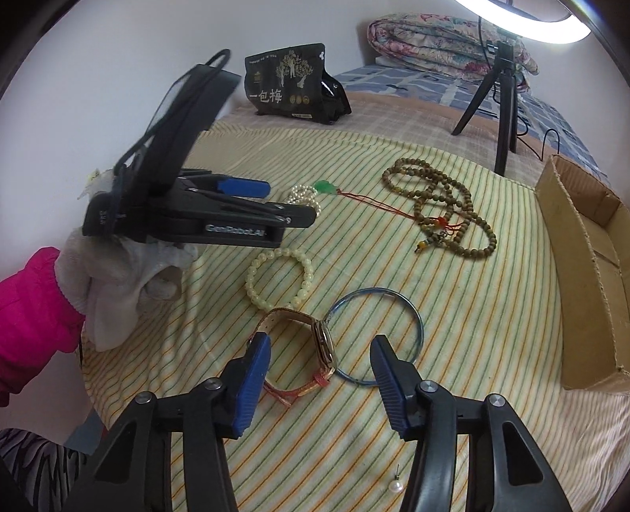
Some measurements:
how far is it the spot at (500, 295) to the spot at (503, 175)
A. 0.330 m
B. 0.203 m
B
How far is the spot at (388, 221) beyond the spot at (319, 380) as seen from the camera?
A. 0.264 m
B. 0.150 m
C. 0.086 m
C
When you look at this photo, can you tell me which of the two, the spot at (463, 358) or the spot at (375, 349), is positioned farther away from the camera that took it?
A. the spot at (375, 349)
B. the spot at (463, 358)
B
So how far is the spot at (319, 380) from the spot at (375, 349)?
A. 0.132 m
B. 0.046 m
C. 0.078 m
B
